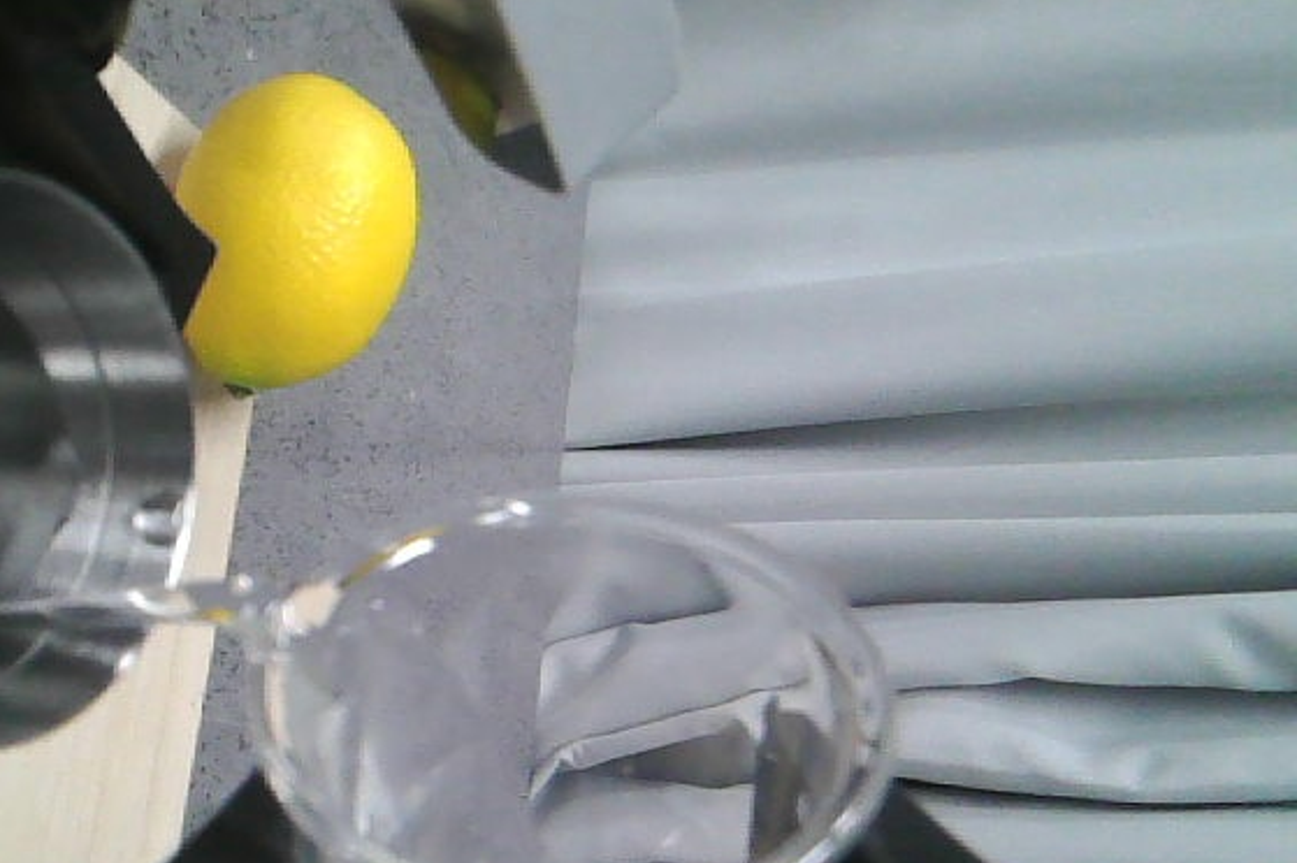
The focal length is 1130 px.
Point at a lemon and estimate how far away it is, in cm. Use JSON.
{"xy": [300, 179], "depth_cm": 28.4}
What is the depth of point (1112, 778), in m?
0.52
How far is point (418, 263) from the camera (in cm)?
50.3
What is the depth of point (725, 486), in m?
0.64
